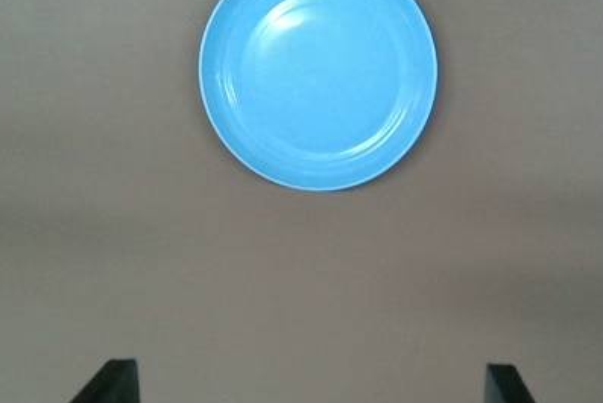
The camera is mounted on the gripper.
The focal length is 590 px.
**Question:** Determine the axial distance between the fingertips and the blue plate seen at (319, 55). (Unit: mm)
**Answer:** 360

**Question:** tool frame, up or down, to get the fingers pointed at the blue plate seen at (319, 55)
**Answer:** up

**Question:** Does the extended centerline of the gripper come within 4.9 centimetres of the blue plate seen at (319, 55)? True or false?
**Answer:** false

